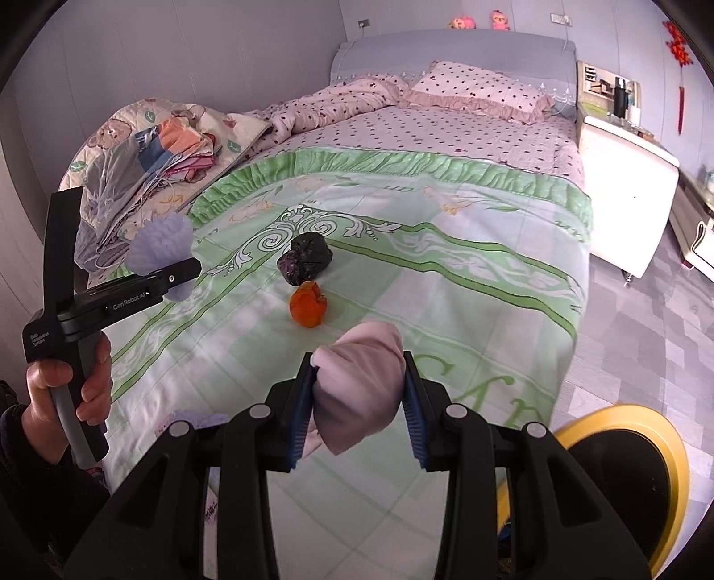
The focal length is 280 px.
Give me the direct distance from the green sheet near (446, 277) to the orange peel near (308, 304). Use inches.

I'd say 6.8 in.

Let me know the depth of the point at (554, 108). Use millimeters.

Somewhere near 1021 mm.

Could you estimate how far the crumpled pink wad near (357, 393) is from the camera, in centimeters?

Around 9.6 cm.

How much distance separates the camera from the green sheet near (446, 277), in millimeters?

Approximately 334 mm.

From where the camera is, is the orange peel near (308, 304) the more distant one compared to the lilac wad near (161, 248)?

yes

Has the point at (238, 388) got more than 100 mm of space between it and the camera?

yes

